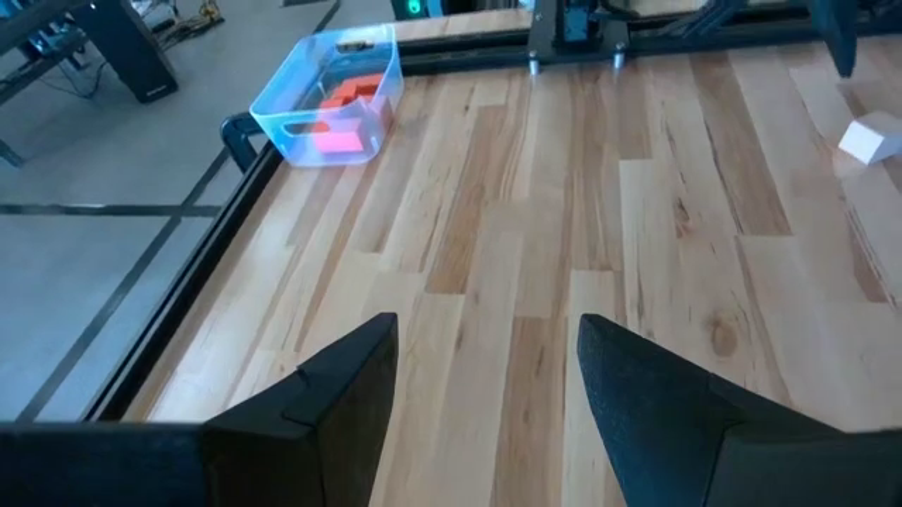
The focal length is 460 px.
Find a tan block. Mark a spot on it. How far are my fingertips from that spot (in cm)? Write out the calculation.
Where the fingertips would meet: at (496, 337), depth ≈ 11.0 cm
Tan block: at (870, 140), depth ≈ 39.5 cm
Ahead = object depth − fingertip depth = 39.5 − 11.0 = 28.5 cm
Right of the fingertips ≈ 35.3 cm
Down from the fingertips ≈ -12.2 cm
Distance = √(ahead² + right² + down²) = √(28.5² + 35.3² + (-12.2)²) = 47.0 cm
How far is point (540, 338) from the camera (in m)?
0.358
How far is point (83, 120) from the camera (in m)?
2.968
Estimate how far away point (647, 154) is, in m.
0.466
